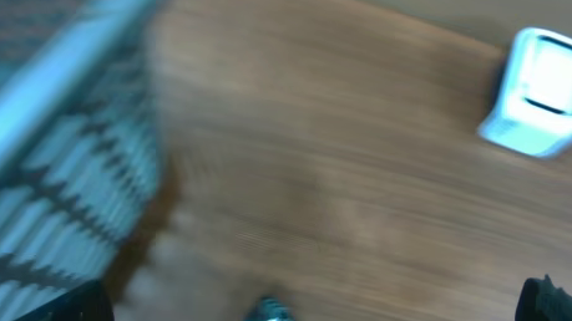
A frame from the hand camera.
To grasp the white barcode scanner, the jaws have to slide right.
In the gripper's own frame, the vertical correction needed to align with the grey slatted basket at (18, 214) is 21 millimeters down.
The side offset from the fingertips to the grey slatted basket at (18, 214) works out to 121 millimeters left.
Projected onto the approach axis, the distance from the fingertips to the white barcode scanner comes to 351 millimeters.
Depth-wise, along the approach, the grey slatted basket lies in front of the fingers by 66 millimeters.
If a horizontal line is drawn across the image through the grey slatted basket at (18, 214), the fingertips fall below it.
